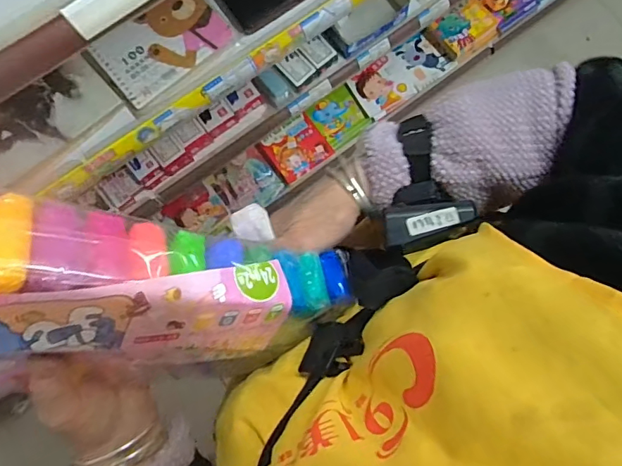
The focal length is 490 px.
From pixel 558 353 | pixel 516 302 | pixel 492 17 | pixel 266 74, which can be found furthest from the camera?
pixel 492 17

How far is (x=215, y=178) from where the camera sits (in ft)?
4.287

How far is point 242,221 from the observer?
0.388 m

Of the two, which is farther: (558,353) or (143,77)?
(143,77)

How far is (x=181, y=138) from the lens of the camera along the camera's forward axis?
923 mm

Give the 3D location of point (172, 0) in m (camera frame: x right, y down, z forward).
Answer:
(-0.202, -0.341, 0.716)

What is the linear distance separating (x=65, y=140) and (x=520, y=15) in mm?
1164

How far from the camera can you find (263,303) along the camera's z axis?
312 millimetres

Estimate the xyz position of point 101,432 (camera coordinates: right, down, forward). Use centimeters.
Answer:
(-13.6, 13.0, 34.6)

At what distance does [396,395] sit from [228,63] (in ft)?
1.956

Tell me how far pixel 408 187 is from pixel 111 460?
28.9cm

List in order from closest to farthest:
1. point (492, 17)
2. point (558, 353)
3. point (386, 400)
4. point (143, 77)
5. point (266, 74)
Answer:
point (558, 353), point (386, 400), point (143, 77), point (266, 74), point (492, 17)

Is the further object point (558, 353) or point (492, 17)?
point (492, 17)

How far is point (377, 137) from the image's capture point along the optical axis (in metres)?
0.369

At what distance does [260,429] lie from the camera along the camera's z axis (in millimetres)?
330

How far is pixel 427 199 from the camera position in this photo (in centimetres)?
36.6

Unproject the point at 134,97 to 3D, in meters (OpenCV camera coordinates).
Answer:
(-0.244, -0.190, 0.697)

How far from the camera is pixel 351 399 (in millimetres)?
286

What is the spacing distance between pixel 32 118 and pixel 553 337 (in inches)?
28.93

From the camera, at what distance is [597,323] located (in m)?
0.185

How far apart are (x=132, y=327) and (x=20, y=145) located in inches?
21.73

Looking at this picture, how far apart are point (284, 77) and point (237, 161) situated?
1.308 feet

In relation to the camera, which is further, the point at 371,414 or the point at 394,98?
the point at 394,98
